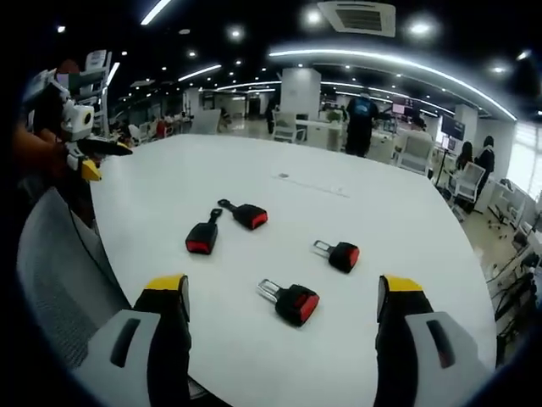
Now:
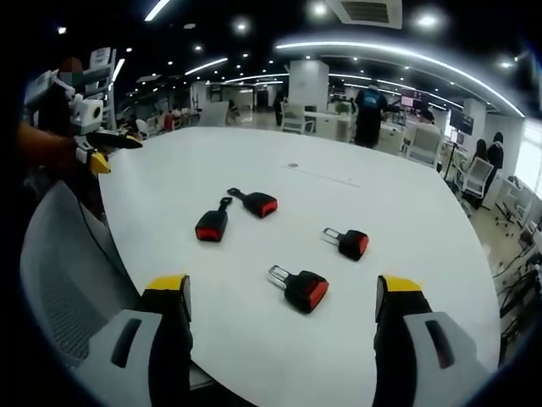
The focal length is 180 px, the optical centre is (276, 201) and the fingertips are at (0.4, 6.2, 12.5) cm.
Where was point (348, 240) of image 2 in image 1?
[339, 252]
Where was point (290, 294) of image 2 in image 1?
[280, 308]
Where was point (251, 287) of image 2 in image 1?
[243, 299]
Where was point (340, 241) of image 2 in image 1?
[330, 253]
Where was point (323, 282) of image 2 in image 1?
[314, 296]
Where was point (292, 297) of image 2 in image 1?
[283, 311]
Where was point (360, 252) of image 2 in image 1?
[351, 264]
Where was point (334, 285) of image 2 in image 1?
[325, 298]
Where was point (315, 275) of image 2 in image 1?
[305, 289]
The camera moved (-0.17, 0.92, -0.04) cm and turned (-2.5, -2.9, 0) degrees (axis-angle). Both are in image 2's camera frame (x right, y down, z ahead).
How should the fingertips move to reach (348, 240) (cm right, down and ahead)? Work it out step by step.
Same point in image 1: (339, 252)
Lens distortion: small
With the camera's turn undone = (339, 252) rotated by (2.5, 2.9, 0) degrees = (349, 245)
Parallax in y = 245 - 240 = 5 px, too small to triangulate
Depth ≈ 29.4 cm
Right of the camera ≈ 12.7 cm
Down from the camera ≈ 6.9 cm
From the fingertips = (right, down, depth) - fingertips = (12.7, 6.9, 29.4) - (0.4, 6.2, 12.5) = (12.3, 0.7, 16.9) cm
Would closing now pinch that exact spot? no
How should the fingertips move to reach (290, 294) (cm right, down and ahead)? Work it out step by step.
Same point in image 1: (280, 308)
Lens distortion: too large to triangulate
Depth ≈ 21.5 cm
Right of the camera ≈ 1.8 cm
Down from the camera ≈ 12.4 cm
From the fingertips = (right, down, depth) - fingertips = (1.8, 12.4, 21.5) - (0.4, 6.2, 12.5) = (1.4, 6.2, 9.0) cm
Would closing now pinch that exact spot? no
